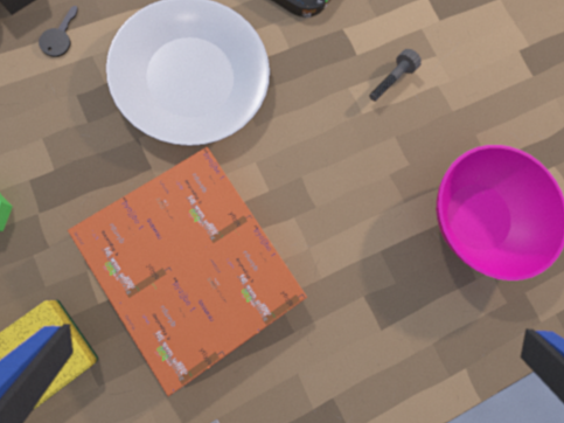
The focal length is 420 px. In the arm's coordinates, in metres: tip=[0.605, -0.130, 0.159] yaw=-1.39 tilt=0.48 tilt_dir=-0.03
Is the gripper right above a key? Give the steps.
Key: at (57, 37)
Going straight down, the gripper lands at: (240, 300)
Error right in the image ≈ -0.175 m
Error up in the image ≈ 0.241 m
Image right, in the arm's axes = (cos(yaw), sin(yaw)) = (cos(-1.39), sin(-1.39)) = (0.180, -0.984)
Image up, in the arm's axes = (-sin(yaw), cos(yaw)) = (0.984, 0.180)
Move = error right * image right + error up * image up = -0.175 * (0.180, -0.984) + 0.241 * (0.984, 0.180) = (0.206, 0.216) m
New position = tip + move = (0.605, -0.130) + (0.206, 0.216) = (0.811, 0.086) m
Length of the move = sqrt(0.206^2 + 0.216^2) = 0.298 m
Lined up (within 0.02 m)? 0.298 >= 0.02, so no
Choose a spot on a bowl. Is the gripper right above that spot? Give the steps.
Bowl: at (502, 213)
Going straight down, the gripper lands at: (240, 300)
Error right in the image ≈ 0.256 m
Error up in the image ≈ 0.083 m
Image right, in the arm's axes = (cos(yaw), sin(yaw)) = (cos(-1.39), sin(-1.39)) = (0.180, -0.984)
Image up, in the arm's axes = (-sin(yaw), cos(yaw)) = (0.984, 0.180)
Move = error right * image right + error up * image up = 0.256 * (0.180, -0.984) + 0.083 * (0.984, 0.180) = (0.128, -0.237) m
New position = tip + move = (0.605, -0.130) + (0.128, -0.237) = (0.733, -0.367) m
Length of the move = sqrt(0.128^2 + (-0.237)^2) = 0.269 m
Lined up (within 0.02 m)? 0.269 >= 0.02, so no
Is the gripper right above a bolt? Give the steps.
Bolt: at (403, 66)
Going straight down, the gripper lands at: (240, 300)
Error right in the image ≈ 0.158 m
Error up in the image ≈ 0.226 m
Image right, in the arm's axes = (cos(yaw), sin(yaw)) = (cos(-1.39), sin(-1.39)) = (0.180, -0.984)
Image up, in the arm's axes = (-sin(yaw), cos(yaw)) = (0.984, 0.180)
Move = error right * image right + error up * image up = 0.158 * (0.180, -0.984) + 0.226 * (0.984, 0.180) = (0.251, -0.115) m
New position = tip + move = (0.605, -0.130) + (0.251, -0.115) = (0.856, -0.245) m
Length of the move = sqrt(0.251^2 + (-0.115)^2) = 0.276 m
Lined up (within 0.02 m)? 0.276 >= 0.02, so no
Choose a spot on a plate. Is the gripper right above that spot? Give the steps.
Plate: at (187, 70)
Going straight down, the gripper lands at: (240, 300)
Error right in the image ≈ -0.053 m
Error up in the image ≈ 0.215 m
Image right, in the arm's axes = (cos(yaw), sin(yaw)) = (cos(-1.39), sin(-1.39)) = (0.180, -0.984)
Image up, in the arm's axes = (-sin(yaw), cos(yaw)) = (0.984, 0.180)
Move = error right * image right + error up * image up = -0.053 * (0.180, -0.984) + 0.215 * (0.984, 0.180) = (0.202, 0.091) m
New position = tip + move = (0.605, -0.130) + (0.202, 0.091) = (0.807, -0.039) m
Length of the move = sqrt(0.202^2 + 0.091^2) = 0.222 m
Lined up (within 0.02 m)? 0.222 >= 0.02, so no
